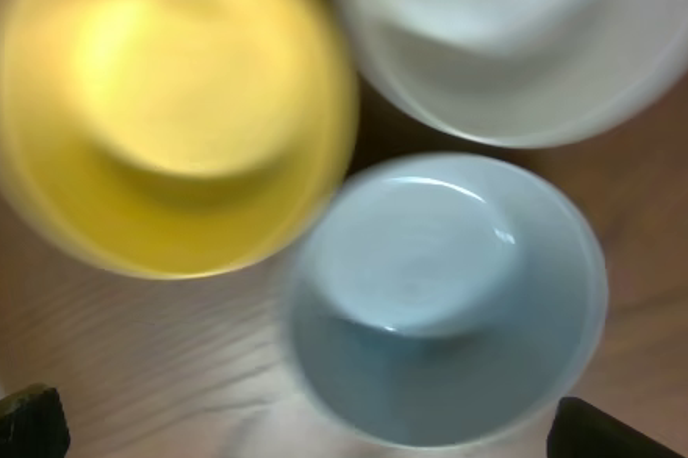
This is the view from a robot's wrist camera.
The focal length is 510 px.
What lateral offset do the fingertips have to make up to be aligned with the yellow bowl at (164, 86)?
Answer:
Left by 0.057 metres.
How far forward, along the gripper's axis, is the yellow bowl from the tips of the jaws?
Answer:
0.146 metres.
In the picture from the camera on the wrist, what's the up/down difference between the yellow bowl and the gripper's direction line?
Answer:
Up by 0.045 metres.
